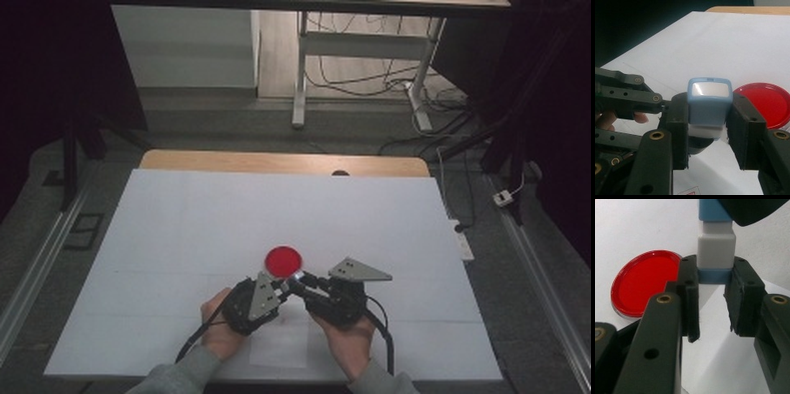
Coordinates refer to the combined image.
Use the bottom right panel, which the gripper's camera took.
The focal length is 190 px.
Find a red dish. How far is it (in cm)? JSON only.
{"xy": [643, 280], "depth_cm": 18.3}
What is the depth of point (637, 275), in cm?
18.9
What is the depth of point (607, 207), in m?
0.325
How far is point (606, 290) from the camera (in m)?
0.208
